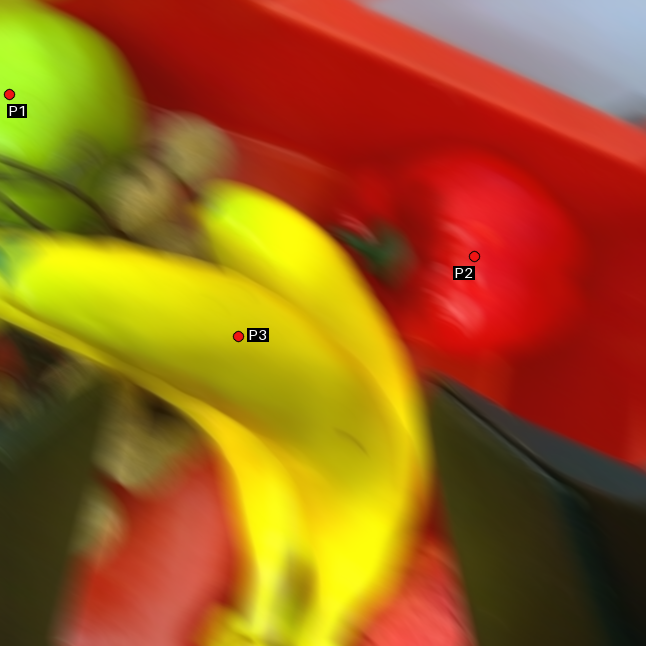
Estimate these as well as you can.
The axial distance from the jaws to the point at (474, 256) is 2 in.
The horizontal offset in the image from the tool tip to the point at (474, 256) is 3 in right.
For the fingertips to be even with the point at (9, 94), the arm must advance 2 in.
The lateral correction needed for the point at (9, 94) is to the left.
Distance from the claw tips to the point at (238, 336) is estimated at 1 in.
